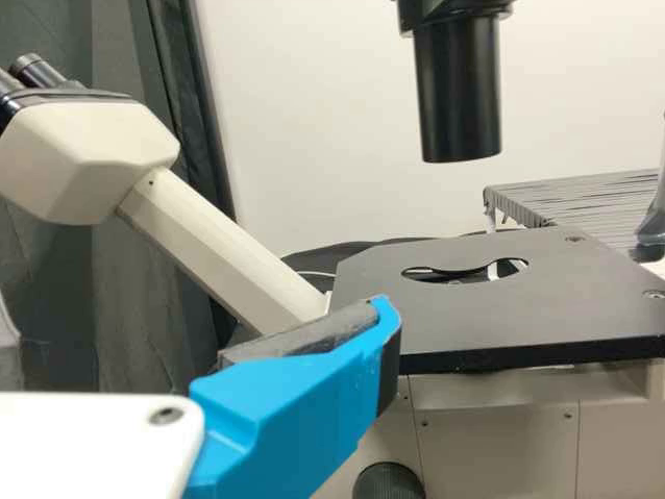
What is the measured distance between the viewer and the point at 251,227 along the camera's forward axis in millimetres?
1015

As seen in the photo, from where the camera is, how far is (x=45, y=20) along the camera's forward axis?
2.168ft

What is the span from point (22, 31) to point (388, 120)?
60.7 centimetres

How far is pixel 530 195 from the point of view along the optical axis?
0.64 m

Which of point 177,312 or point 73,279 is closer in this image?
point 73,279

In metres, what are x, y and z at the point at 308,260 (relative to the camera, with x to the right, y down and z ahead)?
(-0.045, 0.021, 0.835)

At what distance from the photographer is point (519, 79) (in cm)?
86.2

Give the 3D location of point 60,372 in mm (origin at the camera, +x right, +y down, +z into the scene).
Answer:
(-392, 178, 665)

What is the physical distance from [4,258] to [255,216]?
0.50 meters

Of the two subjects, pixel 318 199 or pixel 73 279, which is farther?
pixel 318 199

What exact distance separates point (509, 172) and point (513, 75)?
18.0 cm

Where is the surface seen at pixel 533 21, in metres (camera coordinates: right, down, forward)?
(0.364, -0.415, 0.835)

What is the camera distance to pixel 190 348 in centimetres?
98.1

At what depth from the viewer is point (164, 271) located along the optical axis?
0.89 m

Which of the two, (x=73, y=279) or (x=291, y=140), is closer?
(x=73, y=279)

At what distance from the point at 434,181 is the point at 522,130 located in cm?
18.9

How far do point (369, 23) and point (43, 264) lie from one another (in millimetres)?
691

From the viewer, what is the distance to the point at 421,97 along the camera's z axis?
0.855ft

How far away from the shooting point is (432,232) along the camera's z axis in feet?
3.14

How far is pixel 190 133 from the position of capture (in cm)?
96.2

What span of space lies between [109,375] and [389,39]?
2.562ft
